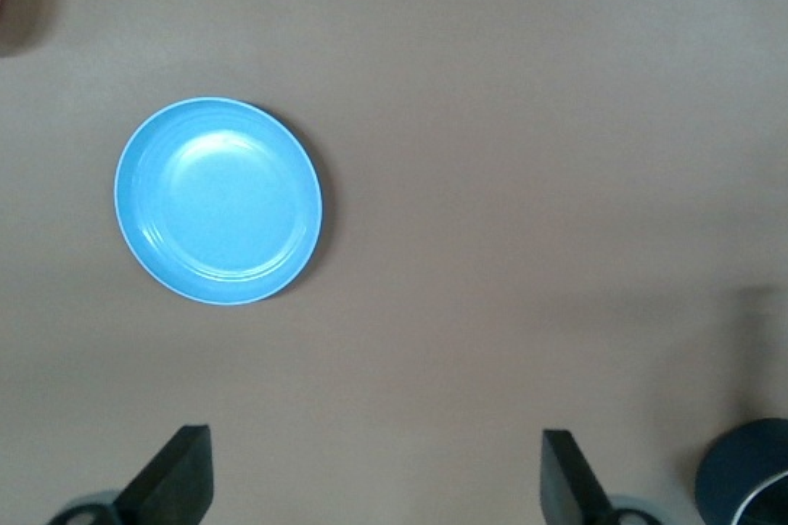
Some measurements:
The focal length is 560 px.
Camera stays still; the blue plate at x=216, y=184 moves. Right or left to be horizontally centred?
Right.
Does the blue plate at x=216, y=184 measure less than 30 cm in width?
Yes.
